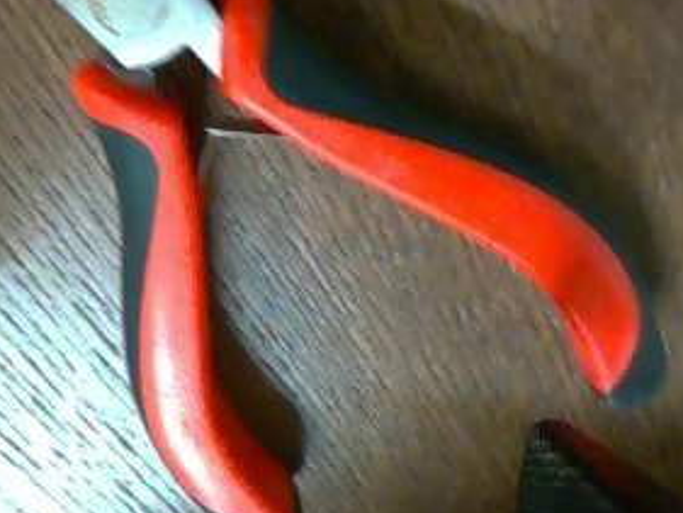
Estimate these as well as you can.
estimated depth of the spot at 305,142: 3.5in.
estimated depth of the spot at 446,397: 5.3in.
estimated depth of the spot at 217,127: 3.8in.
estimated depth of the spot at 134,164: 3.5in.
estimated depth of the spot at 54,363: 4.6in.
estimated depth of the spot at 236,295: 4.6in.
